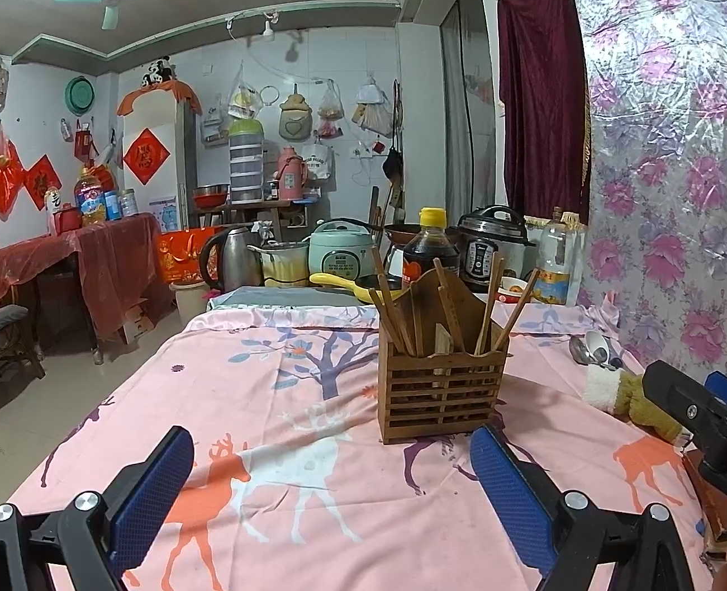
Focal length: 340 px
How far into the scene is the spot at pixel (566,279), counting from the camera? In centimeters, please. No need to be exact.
Roughly 85 centimeters.

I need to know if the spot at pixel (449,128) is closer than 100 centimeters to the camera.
no

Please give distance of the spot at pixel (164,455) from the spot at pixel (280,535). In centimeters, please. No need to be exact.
Straight line: 24 centimeters.

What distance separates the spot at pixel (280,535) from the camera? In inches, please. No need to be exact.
Maybe 10 inches.

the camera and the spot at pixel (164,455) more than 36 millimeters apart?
yes

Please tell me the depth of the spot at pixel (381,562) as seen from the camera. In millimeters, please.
Somewhere near 229 millimeters.

